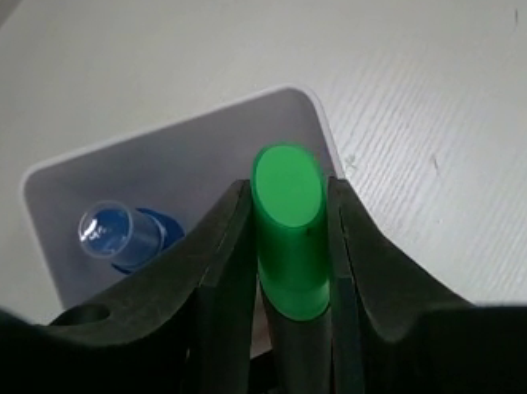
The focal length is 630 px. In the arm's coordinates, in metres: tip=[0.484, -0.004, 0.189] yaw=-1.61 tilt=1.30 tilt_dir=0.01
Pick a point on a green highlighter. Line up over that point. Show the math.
Green highlighter: at (287, 180)
Where the gripper would land: (294, 195)
Error right in the picture ≈ 0.003 m
Error up in the picture ≈ -0.004 m
Picture right, in the arm's axes = (cos(yaw), sin(yaw)) = (cos(-1.61), sin(-1.61)) = (-0.039, -0.999)
Picture up, in the arm's axes = (-sin(yaw), cos(yaw)) = (0.999, -0.039)
Move = error right · picture right + error up · picture up = 0.003 · (-0.039, -0.999) + (-0.004) · (0.999, -0.039) = (-0.004, -0.003) m
Goal = tip + move = (0.484, -0.004) + (-0.004, -0.003) = (0.480, -0.007) m
Length of the move = √((-0.004)² + (-0.003)²) = 0.005 m
Lined up before the move (within 0.02 m)? 0.005 < 0.02, so yes
